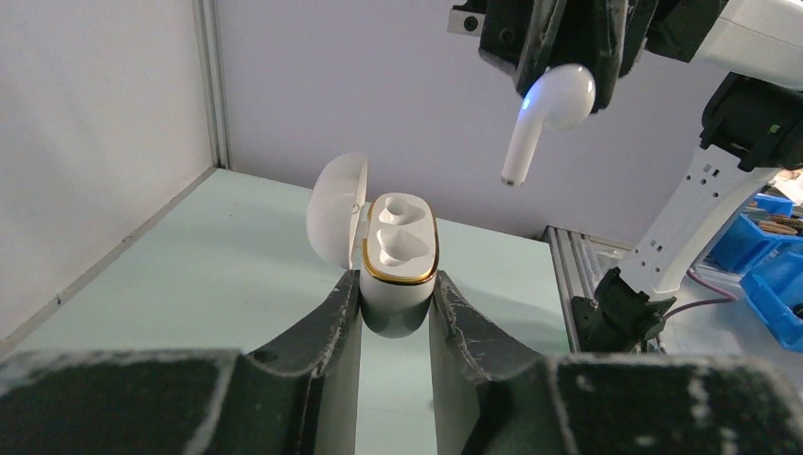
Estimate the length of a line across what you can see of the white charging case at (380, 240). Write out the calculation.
Real size: about 5.4 cm
Endpoints: (327, 165), (427, 307)
Apparent size = sqrt((427 - 327)^2 + (307 - 165)^2) = 174 px
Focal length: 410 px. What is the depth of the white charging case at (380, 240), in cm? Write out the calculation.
Depth = focal length * real size / apparent size = 410 * 5.4 / 174 = 12.7 cm
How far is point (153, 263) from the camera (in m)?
0.618
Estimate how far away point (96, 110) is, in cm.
55.0
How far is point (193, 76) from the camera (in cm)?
74.7
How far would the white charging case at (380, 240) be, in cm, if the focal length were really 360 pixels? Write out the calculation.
Depth = focal length * real size / apparent size = 360 * 5.4 / 174 = 11.2 cm
